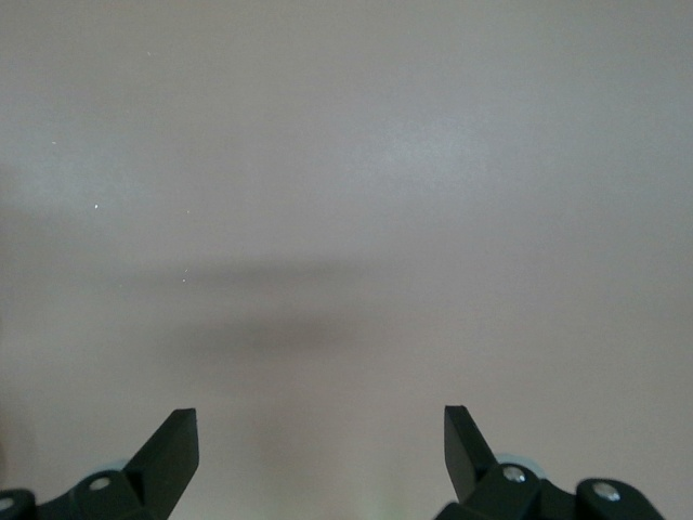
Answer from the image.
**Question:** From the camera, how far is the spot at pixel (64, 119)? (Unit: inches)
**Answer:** 22.6 in.

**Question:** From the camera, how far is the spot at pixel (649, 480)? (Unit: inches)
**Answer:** 24.4 in.

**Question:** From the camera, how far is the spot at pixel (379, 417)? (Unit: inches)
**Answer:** 24.4 in.

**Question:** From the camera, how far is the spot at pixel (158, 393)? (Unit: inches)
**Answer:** 24.7 in.

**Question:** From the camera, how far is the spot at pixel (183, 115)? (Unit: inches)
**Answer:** 22.3 in.

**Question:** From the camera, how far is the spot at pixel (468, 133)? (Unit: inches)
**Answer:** 21.9 in.

